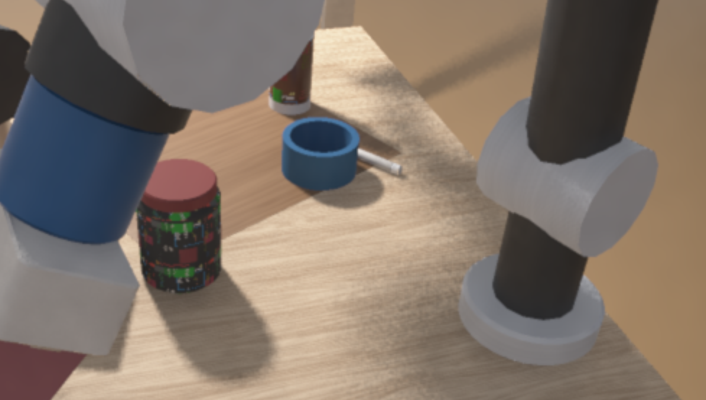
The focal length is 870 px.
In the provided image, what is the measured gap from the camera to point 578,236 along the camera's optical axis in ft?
2.42

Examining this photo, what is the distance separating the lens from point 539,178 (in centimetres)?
74.9

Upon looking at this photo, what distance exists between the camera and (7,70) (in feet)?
2.99

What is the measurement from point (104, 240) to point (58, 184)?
0.127 ft

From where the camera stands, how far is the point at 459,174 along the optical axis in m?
1.10

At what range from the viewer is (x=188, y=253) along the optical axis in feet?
2.76

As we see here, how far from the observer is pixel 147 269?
33.97 inches

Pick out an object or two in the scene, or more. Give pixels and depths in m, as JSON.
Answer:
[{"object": "jar", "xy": [181, 227], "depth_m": 0.821}]

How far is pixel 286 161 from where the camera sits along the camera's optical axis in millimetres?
1050

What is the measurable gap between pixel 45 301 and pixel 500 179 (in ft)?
1.60

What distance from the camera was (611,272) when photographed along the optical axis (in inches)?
86.63

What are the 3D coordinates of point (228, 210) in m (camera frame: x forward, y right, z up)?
(1.001, -0.144, -0.012)

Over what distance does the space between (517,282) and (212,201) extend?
299mm

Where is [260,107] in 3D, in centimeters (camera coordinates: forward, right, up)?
(120.6, -12.9, 12.8)
